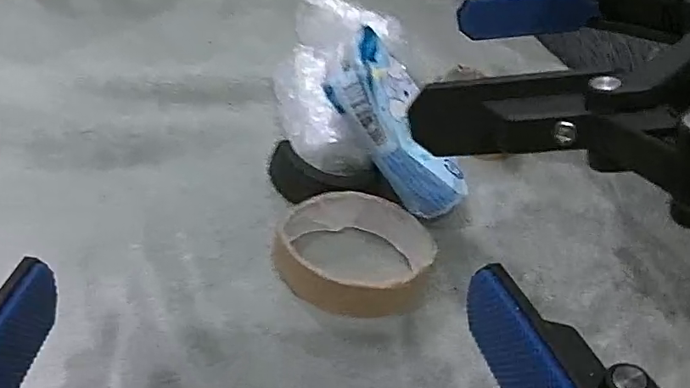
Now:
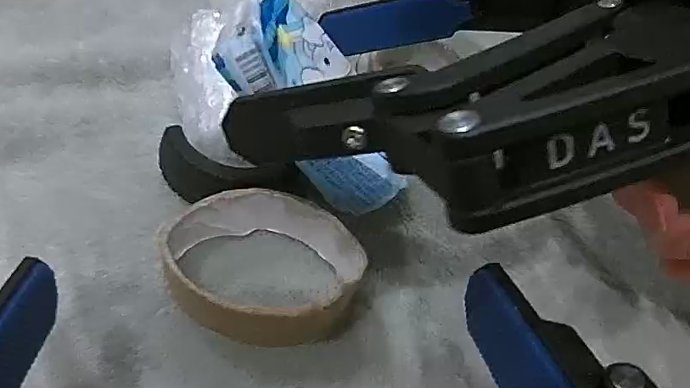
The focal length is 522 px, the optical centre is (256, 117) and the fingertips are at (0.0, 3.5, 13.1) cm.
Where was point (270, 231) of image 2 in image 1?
[357, 228]
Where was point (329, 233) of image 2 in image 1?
[408, 230]
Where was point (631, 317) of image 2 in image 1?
[660, 317]
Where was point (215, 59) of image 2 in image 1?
[324, 87]
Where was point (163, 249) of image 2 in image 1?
[280, 236]
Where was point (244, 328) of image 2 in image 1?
[341, 299]
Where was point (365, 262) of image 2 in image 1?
[436, 254]
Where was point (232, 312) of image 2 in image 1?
[336, 284]
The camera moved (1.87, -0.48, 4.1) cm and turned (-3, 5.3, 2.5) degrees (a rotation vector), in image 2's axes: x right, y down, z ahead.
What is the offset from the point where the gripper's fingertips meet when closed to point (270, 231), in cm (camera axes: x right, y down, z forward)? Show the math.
Match in image 1: (357, 228)
Lens distortion: too large to triangulate
Estimated depth ≈ 16.5 cm
Right of the camera = (x - centre x) * depth / focal length = (270 - 256) * 16.5 / 522 = 0.4 cm
Down from the camera = (y - centre y) * depth / focal length = (231 - 117) * 16.5 / 522 = 3.6 cm
Offset = (right, down, depth) - fingertips = (0.4, 3.6, 16.5) - (0.0, 3.5, 13.1) = (0.4, 0.1, 3.4) cm
Between the fingers? no
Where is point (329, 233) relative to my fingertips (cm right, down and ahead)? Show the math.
Match in image 1: (408, 230)
Lens distortion: small
Corrected for the turn = (408, 230) rotated by (3, -5.3, -2.5) degrees = (360, 194)
Parallax in y = 194 - 233 = -39 px
Pixels from centre = 194 - 117 = 77 px
Depth = (focal length * move down - pixels from centre * move ahead) / parallax = (522 * (-0.48) - 77 * 4.1) / (-39) = (-250.56 - 315.7) / (-39) = -566.26 / (-39) = 14.5 cm
Right of the camera = (x - centre x) * depth / focal length = (329 - 256) * 14.5 / 522 = 2.0 cm
Down from the camera = (y - centre y) * depth / focal length = (233 - 117) * 14.5 / 522 = 3.2 cm
Offset = (right, down, depth) - fingertips = (2.0, 3.2, 14.5) - (0.0, 3.5, 13.1) = (2.0, -0.3, 1.4) cm
Between the fingers? maybe
